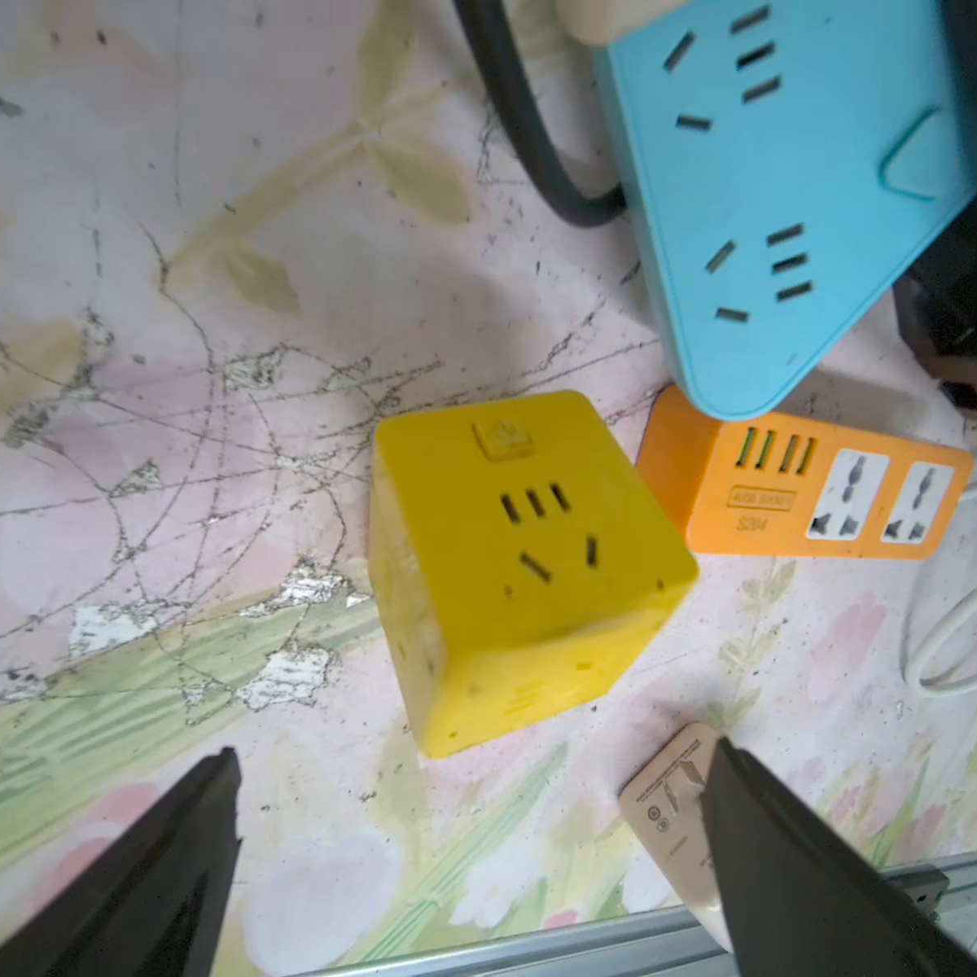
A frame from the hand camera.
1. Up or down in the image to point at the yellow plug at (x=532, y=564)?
I'd say up.
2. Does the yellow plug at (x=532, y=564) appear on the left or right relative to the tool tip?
That's right.
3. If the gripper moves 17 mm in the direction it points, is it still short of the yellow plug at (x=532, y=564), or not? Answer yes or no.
yes
